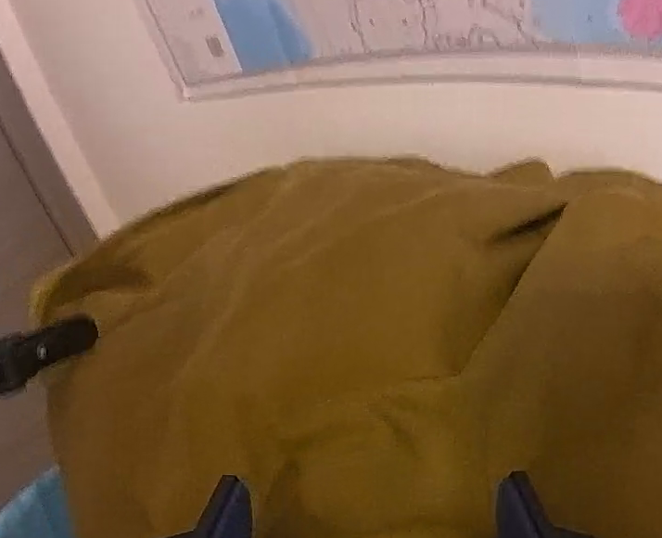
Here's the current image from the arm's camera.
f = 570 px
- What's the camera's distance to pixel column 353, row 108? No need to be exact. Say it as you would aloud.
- Thirty-nine centimetres
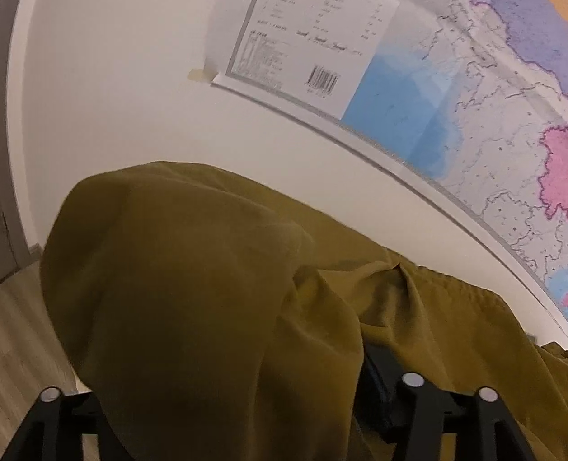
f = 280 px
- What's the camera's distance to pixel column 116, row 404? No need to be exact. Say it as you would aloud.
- Five centimetres
